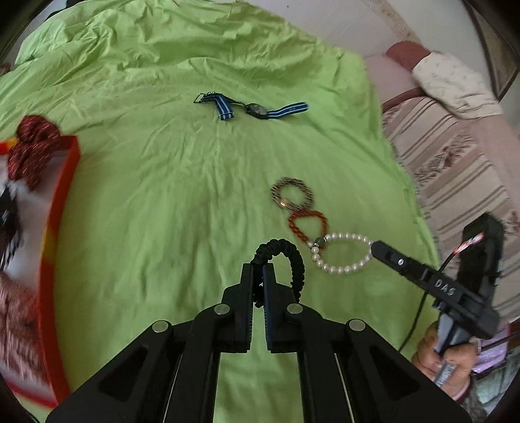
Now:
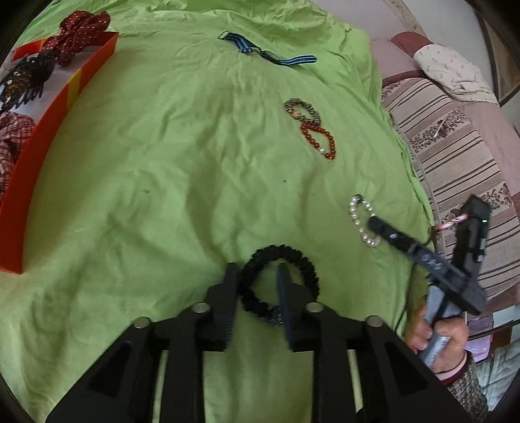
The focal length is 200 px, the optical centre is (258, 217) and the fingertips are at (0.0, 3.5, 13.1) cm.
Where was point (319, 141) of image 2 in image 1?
[309, 230]
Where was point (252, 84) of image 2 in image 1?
[232, 174]
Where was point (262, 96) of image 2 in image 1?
[245, 191]
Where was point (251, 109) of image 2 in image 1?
[230, 223]
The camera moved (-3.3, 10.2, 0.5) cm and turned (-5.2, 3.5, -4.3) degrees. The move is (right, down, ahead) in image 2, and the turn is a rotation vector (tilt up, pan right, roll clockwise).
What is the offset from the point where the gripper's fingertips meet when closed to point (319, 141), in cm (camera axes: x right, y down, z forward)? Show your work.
Same point in image 1: (309, 230)
Lens distortion: too large to triangulate
Estimated depth ~ 24.5 cm
Right of the camera ~ 8.1 cm
Down from the camera ~ -10.2 cm
Offset = (right, down, depth) - fingertips = (8.1, -10.2, 24.5) - (0.0, 3.5, 13.1) = (8.1, -13.7, 11.4) cm
Between the fingers? no
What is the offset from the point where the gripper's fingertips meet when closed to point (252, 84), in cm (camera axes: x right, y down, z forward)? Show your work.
Same point in image 1: (232, 174)
Lens distortion: too large to triangulate
Estimated depth ~ 22.0 cm
Right of the camera ~ -0.8 cm
Down from the camera ~ -17.5 cm
Offset = (right, down, depth) - fingertips = (-0.8, -17.5, 22.0) - (0.0, 3.5, 13.1) = (-0.8, -21.0, 8.9) cm
Between the fingers? no
